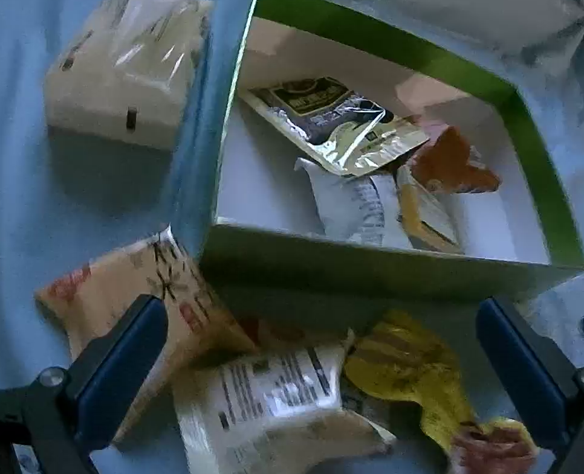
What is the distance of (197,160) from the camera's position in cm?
22.5

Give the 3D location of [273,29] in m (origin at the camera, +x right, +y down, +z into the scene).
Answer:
(-0.017, -0.160, 0.257)

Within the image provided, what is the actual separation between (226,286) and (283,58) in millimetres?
186

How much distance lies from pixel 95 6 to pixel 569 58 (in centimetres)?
79.8

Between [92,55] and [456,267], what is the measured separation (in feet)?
0.76

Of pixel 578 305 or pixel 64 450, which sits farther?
pixel 578 305

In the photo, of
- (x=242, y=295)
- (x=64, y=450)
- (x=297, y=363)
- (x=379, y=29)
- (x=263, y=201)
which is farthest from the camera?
(x=379, y=29)

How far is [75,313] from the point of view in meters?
0.15

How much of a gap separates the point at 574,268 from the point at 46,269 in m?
0.33

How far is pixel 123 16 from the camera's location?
17.6 cm

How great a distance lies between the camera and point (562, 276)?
0.22 metres

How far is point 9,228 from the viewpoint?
6.36 inches

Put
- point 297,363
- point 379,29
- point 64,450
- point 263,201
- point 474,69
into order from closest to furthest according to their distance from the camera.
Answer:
point 64,450 → point 297,363 → point 263,201 → point 379,29 → point 474,69

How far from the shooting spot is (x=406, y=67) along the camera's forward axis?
0.956ft

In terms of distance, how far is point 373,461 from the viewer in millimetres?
181

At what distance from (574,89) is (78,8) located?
0.81 metres

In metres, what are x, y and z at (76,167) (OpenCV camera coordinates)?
(-0.129, -0.037, 0.191)

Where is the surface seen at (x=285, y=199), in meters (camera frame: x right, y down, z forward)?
(-0.004, -0.024, 0.234)

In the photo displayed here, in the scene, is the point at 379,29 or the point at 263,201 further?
the point at 379,29

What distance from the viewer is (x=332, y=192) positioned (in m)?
0.22

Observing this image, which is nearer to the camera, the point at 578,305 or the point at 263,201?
the point at 263,201

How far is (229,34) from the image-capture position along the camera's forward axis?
273 mm
